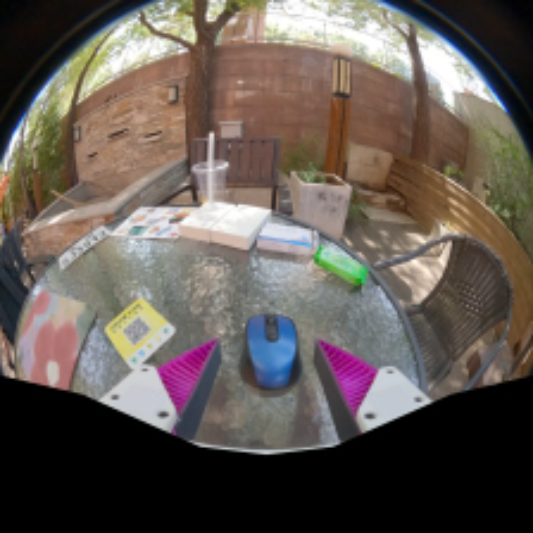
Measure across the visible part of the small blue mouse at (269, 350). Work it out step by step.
Physical span ~ 4.5 cm
Endpoints: (248, 350), (296, 350)
Span in the image = 296 - 248 = 48 px
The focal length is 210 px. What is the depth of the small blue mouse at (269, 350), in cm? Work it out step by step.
Depth = focal length * physical span / span in the image = 210 * 4.5 / 48 = 19.7 cm
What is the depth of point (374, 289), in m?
0.30
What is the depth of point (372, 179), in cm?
288.9
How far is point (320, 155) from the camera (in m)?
2.89
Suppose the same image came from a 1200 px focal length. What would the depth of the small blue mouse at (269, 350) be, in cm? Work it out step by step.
Depth = focal length * physical span / span in the image = 1200 * 4.5 / 48 = 112.5 cm
